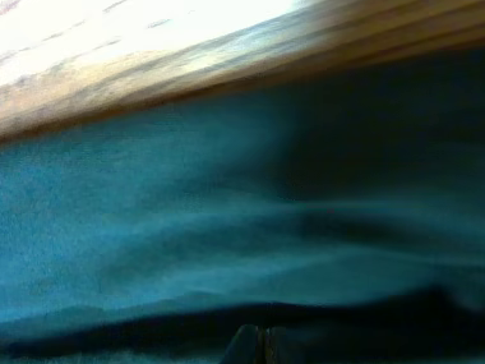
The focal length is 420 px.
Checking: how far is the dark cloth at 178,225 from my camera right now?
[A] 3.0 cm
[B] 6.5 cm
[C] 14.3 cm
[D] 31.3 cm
C
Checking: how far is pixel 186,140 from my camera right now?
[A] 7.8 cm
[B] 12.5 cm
B
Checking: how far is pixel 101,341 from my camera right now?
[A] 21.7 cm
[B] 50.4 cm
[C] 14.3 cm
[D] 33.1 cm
A
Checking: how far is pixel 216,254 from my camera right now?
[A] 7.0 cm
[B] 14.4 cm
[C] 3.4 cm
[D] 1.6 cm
B
